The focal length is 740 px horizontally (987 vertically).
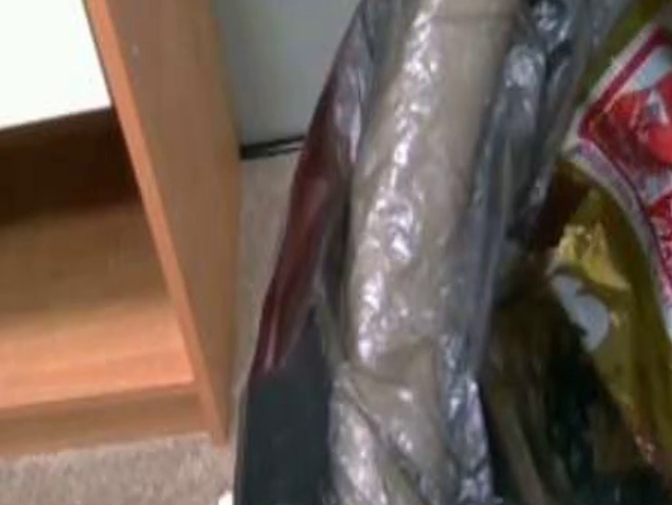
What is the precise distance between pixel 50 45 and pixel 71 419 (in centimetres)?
32.0

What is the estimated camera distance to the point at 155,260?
2.343 ft

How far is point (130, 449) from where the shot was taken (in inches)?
26.65

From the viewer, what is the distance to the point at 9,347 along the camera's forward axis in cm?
67.0

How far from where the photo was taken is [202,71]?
69.8 cm

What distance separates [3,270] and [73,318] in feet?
0.351

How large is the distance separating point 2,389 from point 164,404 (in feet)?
0.483

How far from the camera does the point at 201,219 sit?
2.048 feet

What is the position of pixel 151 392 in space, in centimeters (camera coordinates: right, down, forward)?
(-16.1, 9.2, 63.3)

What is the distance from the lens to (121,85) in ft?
1.444

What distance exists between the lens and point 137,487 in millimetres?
652

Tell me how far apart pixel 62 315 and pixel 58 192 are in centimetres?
14.8

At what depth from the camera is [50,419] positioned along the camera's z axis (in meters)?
0.652

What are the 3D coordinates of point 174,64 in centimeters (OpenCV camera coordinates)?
(-12.7, -11.0, 58.1)

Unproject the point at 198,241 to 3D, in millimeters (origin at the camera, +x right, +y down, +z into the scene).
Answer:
(-113, -6, 605)

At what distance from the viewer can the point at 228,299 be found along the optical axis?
719mm
